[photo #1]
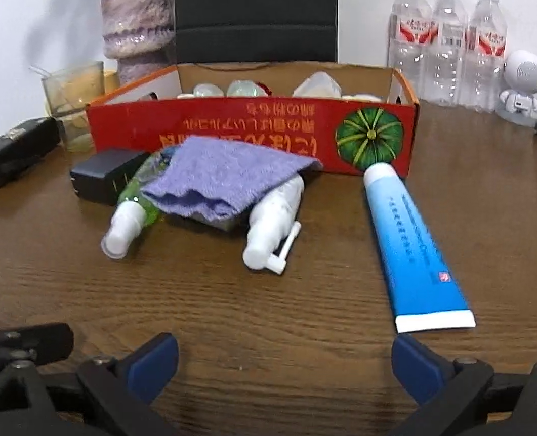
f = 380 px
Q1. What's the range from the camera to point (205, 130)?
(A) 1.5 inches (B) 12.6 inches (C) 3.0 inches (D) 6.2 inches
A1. B

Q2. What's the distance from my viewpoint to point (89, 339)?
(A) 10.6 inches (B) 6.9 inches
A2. B

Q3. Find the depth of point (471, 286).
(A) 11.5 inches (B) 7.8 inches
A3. B

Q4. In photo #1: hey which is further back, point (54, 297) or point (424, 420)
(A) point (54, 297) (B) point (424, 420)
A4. A

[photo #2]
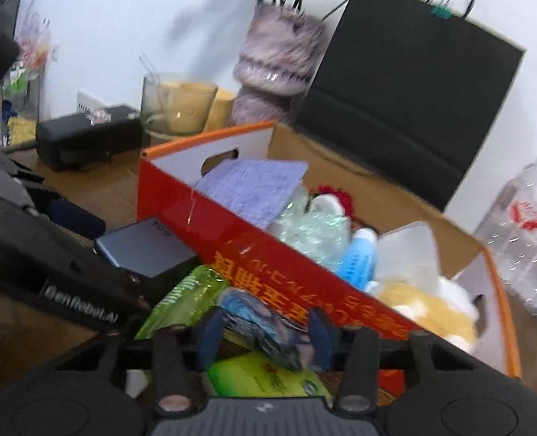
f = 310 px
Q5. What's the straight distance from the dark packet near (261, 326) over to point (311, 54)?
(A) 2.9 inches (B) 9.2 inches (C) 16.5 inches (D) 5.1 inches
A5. C

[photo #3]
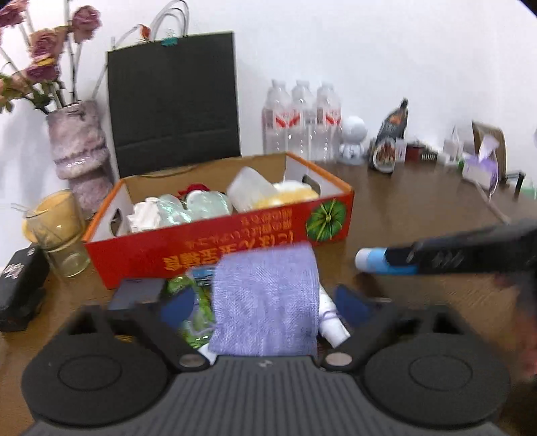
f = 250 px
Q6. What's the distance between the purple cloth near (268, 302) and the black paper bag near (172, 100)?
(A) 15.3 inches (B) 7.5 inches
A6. A

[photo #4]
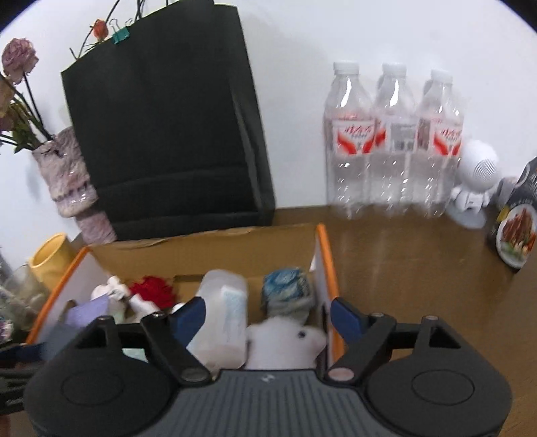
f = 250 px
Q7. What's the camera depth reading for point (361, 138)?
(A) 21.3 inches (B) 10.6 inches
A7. B

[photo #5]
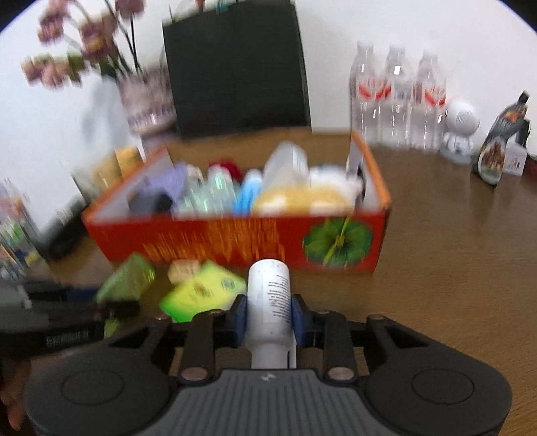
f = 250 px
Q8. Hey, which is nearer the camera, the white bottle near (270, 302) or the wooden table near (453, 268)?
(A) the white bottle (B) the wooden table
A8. A

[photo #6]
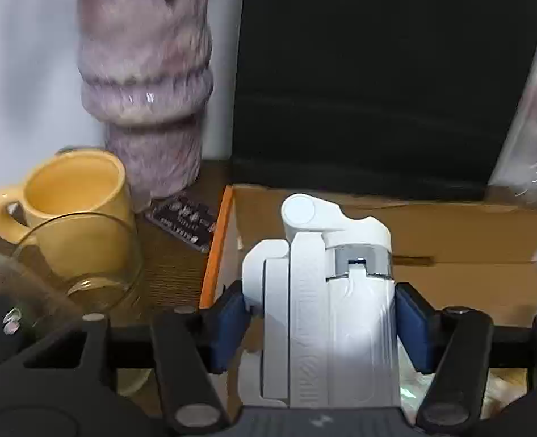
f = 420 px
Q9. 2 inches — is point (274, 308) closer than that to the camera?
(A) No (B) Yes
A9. A

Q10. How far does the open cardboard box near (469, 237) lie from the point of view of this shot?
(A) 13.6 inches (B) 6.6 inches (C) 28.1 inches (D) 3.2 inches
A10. A

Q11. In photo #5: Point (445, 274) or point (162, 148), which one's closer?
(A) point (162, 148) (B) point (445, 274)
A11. B

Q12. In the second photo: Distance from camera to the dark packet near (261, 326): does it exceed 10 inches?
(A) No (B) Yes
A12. A

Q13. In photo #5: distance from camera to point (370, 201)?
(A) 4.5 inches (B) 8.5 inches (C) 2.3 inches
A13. B

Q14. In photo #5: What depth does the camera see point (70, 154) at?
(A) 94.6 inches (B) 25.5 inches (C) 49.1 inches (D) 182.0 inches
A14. B

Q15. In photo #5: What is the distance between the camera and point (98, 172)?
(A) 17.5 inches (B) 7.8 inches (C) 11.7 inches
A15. C

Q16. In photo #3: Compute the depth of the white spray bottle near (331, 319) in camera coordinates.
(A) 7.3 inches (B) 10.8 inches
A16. A

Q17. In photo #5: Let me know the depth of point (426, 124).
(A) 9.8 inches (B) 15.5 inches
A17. B

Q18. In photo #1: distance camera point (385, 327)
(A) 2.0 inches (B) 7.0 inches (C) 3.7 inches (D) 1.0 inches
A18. B

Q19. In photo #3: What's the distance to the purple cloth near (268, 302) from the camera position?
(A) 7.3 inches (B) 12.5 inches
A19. A

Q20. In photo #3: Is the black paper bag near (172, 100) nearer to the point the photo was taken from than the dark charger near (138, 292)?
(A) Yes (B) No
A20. B

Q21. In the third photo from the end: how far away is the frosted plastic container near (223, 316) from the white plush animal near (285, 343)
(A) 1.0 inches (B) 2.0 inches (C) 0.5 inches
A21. B

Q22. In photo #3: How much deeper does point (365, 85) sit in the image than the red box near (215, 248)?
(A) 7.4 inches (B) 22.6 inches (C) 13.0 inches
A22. C

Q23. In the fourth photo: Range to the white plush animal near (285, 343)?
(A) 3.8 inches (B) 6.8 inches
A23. B

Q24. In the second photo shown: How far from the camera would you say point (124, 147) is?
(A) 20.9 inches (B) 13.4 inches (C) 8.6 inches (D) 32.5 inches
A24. B

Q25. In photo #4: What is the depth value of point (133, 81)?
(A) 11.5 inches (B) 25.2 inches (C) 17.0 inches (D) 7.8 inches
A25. D

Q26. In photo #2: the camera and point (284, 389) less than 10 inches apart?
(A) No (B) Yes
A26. B

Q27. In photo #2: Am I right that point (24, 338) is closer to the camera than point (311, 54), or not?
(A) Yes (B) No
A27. A

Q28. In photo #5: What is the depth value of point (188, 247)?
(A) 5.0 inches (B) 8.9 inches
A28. B

